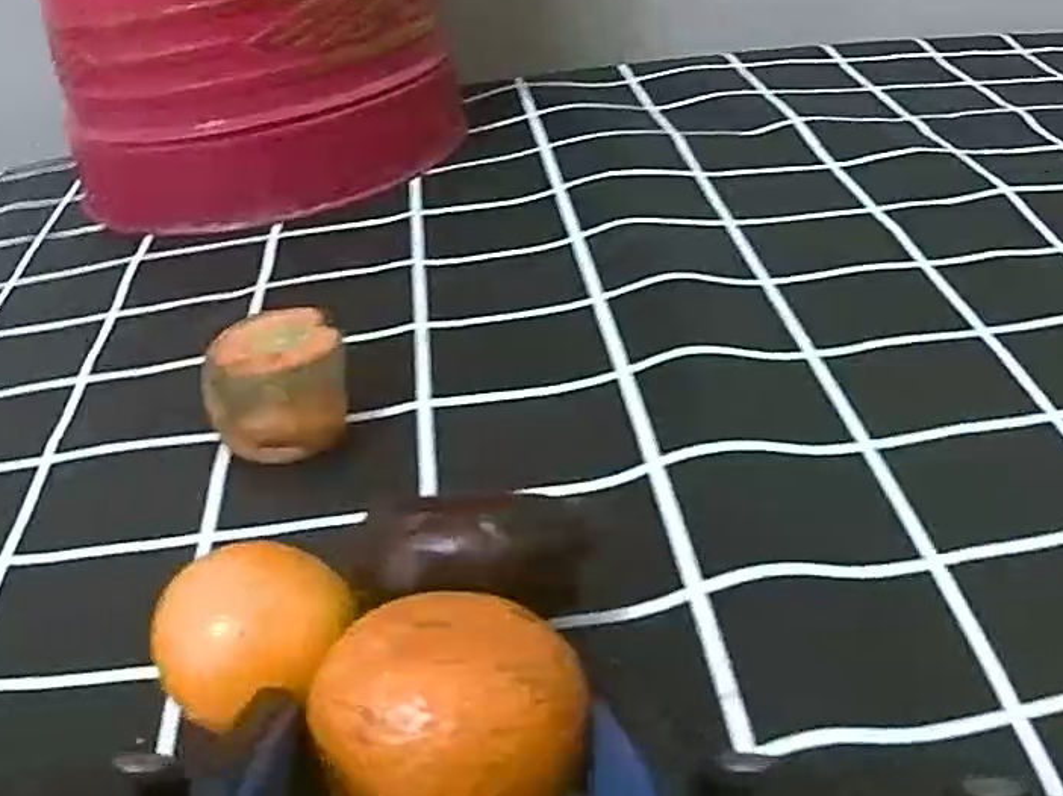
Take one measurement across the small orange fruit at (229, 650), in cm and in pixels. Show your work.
True size: about 3.0 cm
Edges: (188, 716), (293, 548)
Apparent size = sqrt((293 - 188)^2 + (716 - 548)^2) = 198 px
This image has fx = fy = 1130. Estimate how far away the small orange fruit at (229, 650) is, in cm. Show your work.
Distance = focal length * true size / apparent size = 1130 * 3.0 / 198 = 17.1 cm
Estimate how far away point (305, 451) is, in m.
0.243
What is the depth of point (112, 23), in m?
0.334
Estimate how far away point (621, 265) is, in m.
0.302
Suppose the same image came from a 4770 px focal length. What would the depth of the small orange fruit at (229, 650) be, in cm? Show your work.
Distance = focal length * true size / apparent size = 4770 * 3.0 / 198 = 72.3 cm
